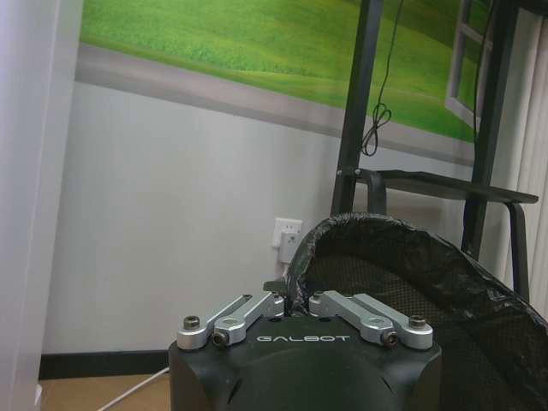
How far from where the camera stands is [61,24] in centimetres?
42.6

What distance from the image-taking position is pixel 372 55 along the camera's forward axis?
850mm

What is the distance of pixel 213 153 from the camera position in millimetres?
874

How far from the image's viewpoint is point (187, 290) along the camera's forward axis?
0.880 meters

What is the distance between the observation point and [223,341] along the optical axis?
131 mm

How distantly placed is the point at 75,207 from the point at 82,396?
1.369 ft

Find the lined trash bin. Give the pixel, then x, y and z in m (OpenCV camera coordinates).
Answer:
(402, 295), at (0.111, 0.075, 0.292)

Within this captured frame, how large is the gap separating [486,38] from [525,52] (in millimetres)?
136

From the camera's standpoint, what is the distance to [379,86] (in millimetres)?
1038

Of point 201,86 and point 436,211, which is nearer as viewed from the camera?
point 201,86

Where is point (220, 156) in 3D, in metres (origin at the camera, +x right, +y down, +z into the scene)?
(-0.144, -0.140, 0.880)

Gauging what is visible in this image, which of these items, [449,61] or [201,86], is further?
[449,61]

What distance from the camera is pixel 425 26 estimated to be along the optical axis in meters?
1.081

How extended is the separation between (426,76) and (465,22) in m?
0.253

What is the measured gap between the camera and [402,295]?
0.292 m

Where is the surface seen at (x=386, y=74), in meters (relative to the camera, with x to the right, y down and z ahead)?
(0.345, -0.420, 1.043)

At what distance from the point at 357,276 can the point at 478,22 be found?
128.5 centimetres

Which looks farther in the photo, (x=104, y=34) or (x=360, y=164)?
(x=360, y=164)
